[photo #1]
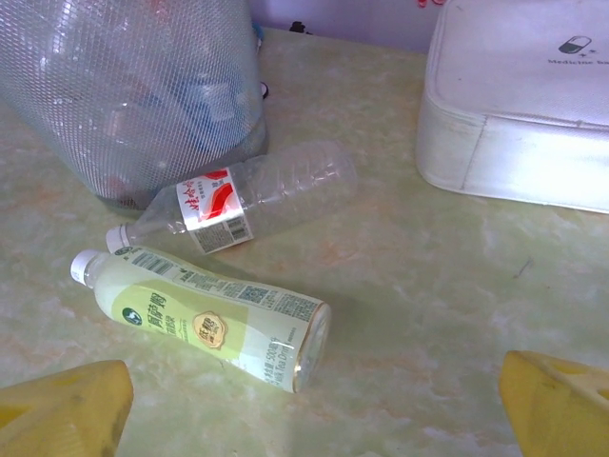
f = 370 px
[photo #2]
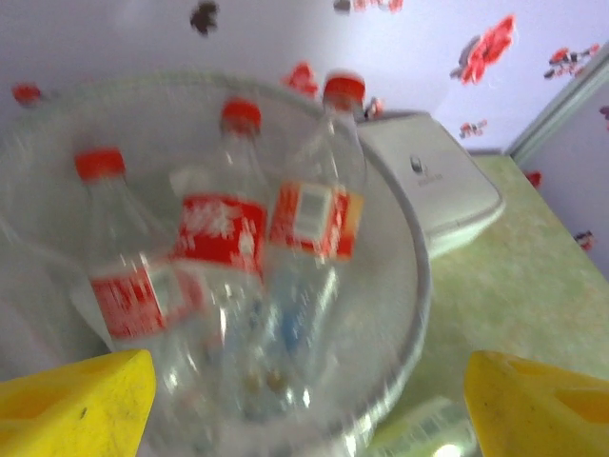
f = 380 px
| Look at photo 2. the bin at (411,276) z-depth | 233 mm. |
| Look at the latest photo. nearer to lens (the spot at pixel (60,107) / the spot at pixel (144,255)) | The spot at pixel (60,107). |
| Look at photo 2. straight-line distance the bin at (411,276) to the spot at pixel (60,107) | 237 mm. |
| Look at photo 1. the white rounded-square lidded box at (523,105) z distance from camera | 302 mm. |
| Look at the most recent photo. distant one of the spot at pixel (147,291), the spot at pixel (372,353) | The spot at pixel (147,291). |
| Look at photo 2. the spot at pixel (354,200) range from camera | 253 mm. |
